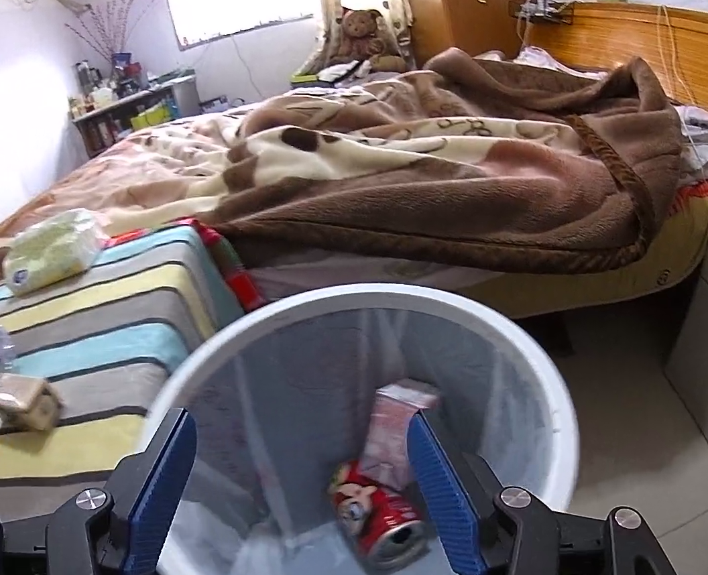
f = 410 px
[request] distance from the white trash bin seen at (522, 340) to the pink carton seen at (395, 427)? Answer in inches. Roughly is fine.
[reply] 4
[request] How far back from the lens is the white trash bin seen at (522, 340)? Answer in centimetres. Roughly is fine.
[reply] 23
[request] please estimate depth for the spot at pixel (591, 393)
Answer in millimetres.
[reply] 753
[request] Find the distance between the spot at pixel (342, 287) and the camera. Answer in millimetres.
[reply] 297
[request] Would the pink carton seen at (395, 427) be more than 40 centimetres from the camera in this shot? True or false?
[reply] False.
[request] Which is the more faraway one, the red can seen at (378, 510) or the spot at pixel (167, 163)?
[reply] spot at pixel (167, 163)
